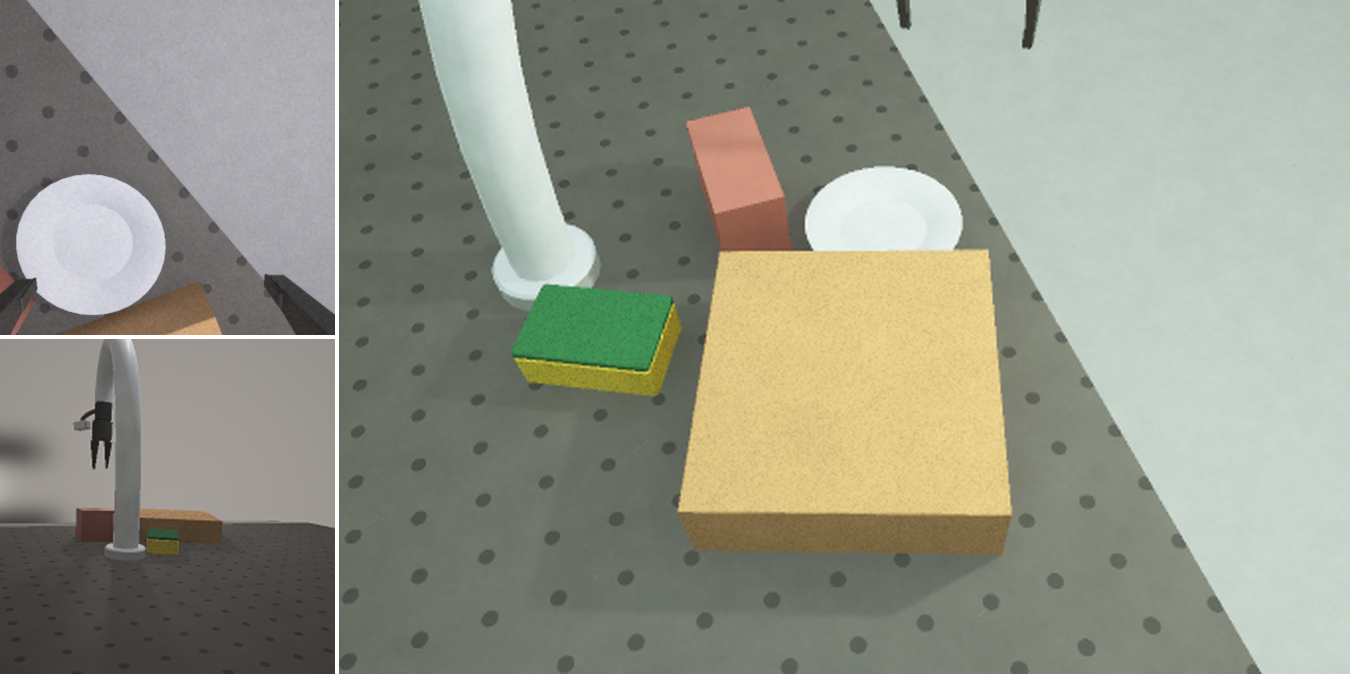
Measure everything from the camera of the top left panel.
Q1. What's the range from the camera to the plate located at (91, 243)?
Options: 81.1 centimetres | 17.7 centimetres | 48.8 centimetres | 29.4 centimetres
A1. 29.4 centimetres

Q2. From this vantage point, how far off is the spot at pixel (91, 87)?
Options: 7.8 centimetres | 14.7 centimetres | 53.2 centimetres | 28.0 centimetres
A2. 28.0 centimetres

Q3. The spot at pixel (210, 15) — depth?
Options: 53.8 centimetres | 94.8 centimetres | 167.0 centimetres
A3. 94.8 centimetres

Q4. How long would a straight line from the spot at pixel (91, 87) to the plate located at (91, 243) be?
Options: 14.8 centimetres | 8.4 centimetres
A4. 14.8 centimetres

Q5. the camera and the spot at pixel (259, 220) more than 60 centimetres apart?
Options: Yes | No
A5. Yes

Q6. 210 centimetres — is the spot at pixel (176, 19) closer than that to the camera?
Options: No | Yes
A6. Yes

